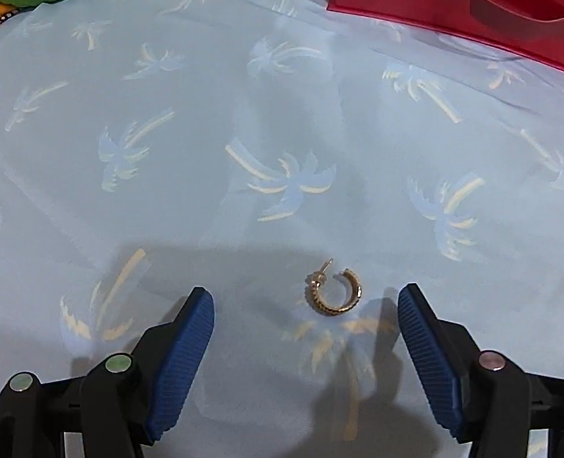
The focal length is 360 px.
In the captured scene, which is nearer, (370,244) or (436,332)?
(436,332)

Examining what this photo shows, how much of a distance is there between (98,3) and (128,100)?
18.8cm

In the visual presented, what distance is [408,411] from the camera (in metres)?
0.109

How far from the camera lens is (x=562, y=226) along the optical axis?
148 mm

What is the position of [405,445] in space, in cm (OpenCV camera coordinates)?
(4.0, 7.5, 10.2)

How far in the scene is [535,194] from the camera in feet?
0.520

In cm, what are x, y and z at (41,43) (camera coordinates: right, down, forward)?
(-21.3, -15.4, 23.2)

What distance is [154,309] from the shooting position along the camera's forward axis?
0.416 ft

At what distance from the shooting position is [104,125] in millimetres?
177

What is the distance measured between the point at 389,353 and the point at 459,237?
0.062m

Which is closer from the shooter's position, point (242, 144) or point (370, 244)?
point (370, 244)

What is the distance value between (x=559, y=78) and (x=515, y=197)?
180mm

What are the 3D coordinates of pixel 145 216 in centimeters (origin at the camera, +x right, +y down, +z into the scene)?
(-5.8, -0.4, 14.7)

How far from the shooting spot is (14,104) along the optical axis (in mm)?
191

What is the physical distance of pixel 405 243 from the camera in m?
0.144

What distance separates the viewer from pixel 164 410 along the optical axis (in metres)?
0.074

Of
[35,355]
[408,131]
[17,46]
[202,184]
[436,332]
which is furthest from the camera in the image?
[17,46]

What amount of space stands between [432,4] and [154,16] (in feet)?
0.740

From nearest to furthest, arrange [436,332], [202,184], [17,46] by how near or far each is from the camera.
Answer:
1. [436,332]
2. [202,184]
3. [17,46]

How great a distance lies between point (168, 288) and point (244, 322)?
0.032 metres

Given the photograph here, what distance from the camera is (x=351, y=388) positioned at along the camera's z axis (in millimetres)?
114

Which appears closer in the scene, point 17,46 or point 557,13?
point 557,13

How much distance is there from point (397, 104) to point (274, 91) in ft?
0.230
